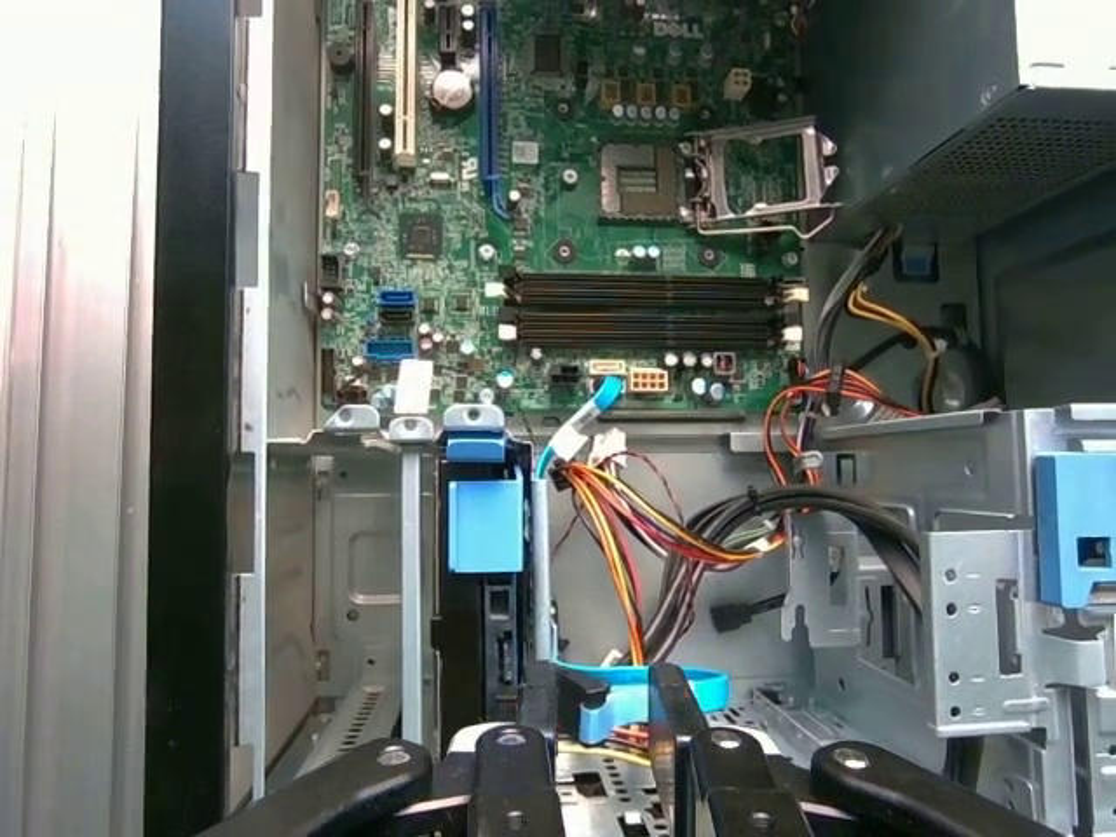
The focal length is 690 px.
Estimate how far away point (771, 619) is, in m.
0.366
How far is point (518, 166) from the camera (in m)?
0.354
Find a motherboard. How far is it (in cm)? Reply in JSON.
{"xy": [525, 152], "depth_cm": 35.4}
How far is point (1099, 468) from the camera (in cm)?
20.3
